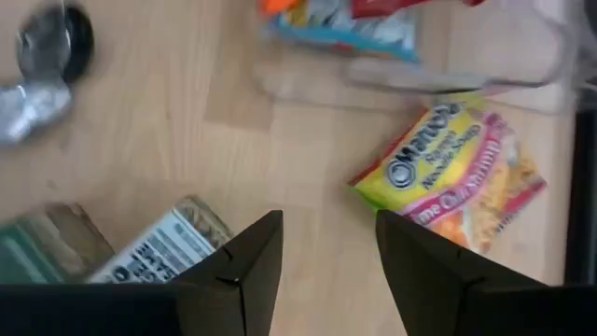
Which is closer to where the photo was taken from, the surface at 488,275 or the surface at 496,120?

Looks like the surface at 488,275.

Measure how much further back the surface at 449,68 is relative to the surface at 163,97. Report lengths in centimetres.

6.8 cm.

how far away is the surface at 163,97 from the surface at 488,275
Report lengths in centimetres.

Somewhere around 21.1 cm.

How far back from the lens is the surface at 164,137 (centimetres)?

Approximately 20.7 cm.

